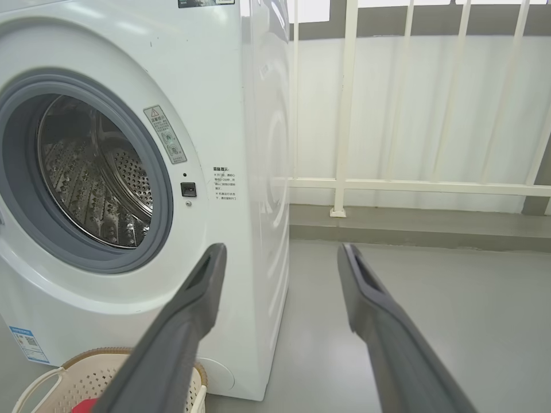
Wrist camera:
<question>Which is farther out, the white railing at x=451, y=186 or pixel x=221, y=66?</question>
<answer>the white railing at x=451, y=186</answer>
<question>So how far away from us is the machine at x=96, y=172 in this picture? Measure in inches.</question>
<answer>32.4 inches</answer>
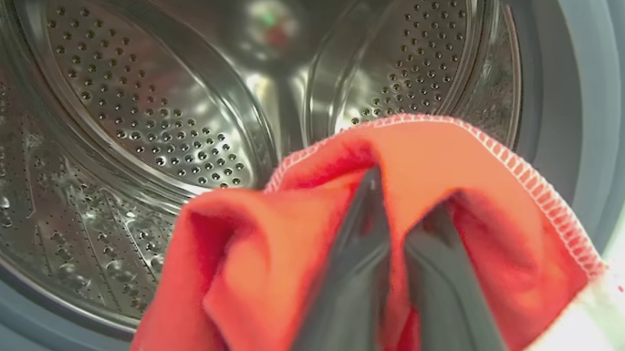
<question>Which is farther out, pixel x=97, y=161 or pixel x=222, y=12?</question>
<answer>pixel x=97, y=161</answer>
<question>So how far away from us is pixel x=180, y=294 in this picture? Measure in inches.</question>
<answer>4.0 inches</answer>
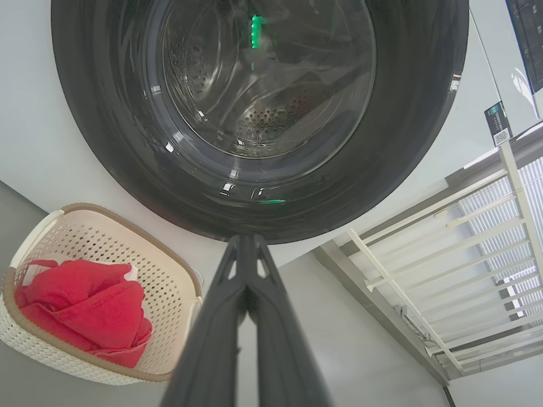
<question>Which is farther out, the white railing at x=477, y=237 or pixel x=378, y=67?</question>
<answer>the white railing at x=477, y=237</answer>
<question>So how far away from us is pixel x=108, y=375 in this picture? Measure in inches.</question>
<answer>13.8 inches</answer>
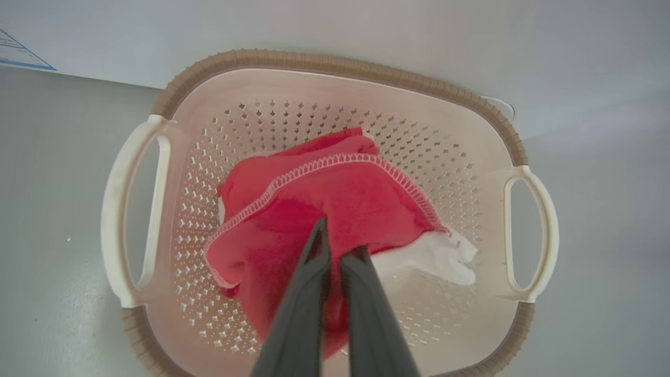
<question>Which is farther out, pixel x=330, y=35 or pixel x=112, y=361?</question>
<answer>pixel x=112, y=361</answer>
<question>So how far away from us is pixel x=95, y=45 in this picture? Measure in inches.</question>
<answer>8.5 inches</answer>
